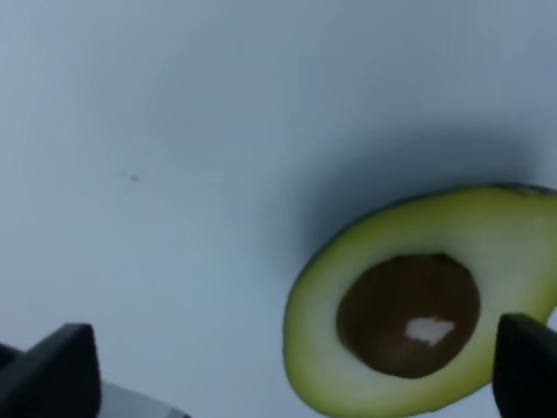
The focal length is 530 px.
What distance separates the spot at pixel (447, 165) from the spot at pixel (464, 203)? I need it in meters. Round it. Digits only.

0.04

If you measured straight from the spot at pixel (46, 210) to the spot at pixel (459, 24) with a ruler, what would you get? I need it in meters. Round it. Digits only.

0.15

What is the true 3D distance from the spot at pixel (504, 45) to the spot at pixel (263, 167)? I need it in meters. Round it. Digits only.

0.08

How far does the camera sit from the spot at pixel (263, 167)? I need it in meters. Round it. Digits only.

0.18

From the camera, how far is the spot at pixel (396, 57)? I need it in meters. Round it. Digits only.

0.16

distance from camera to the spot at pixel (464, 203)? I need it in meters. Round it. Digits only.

0.14

